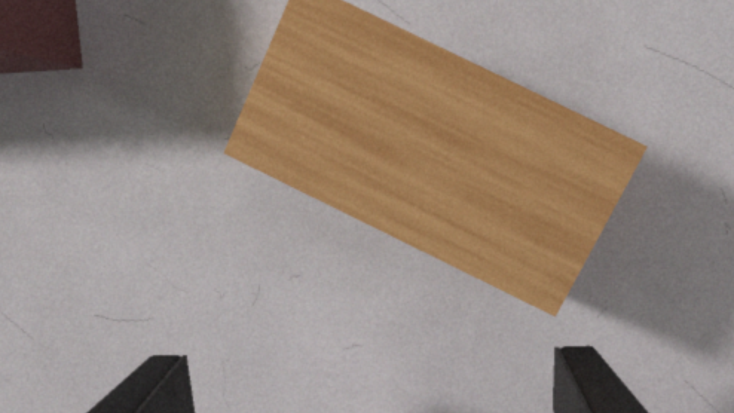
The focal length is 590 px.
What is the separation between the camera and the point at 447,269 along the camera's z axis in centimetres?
12.5

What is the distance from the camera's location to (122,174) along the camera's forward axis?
136 mm

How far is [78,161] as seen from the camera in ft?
0.450

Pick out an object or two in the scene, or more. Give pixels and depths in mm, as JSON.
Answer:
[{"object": "block", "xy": [431, 147], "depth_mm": 99}]

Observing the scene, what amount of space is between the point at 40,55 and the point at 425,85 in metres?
0.079

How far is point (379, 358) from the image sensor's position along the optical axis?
0.130m

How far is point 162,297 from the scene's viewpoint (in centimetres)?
13.7

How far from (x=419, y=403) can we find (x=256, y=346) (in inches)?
1.54

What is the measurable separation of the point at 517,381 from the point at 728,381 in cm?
4.4

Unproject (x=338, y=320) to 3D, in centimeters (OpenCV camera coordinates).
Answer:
(-0.6, 2.5, 13.0)

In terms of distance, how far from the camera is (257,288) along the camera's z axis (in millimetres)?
133

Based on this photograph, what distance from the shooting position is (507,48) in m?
0.120

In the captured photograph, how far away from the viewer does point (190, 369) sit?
137 mm

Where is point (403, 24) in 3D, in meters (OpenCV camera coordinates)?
(0.008, -0.038, 0.123)

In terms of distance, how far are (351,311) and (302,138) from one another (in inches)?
1.77
